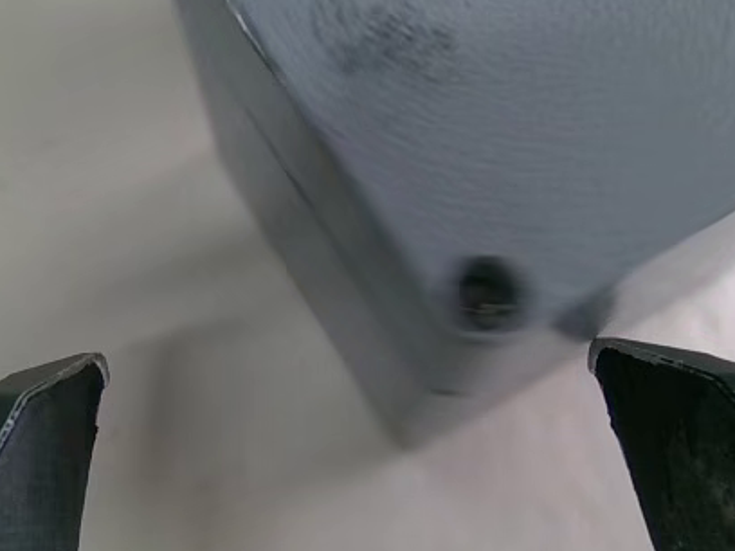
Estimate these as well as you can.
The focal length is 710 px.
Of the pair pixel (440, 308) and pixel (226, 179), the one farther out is pixel (226, 179).
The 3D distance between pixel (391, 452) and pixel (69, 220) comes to 7.5 centimeters.
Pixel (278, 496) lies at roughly 11.6 centimeters from the camera.
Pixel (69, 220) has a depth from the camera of 13.1 centimeters.
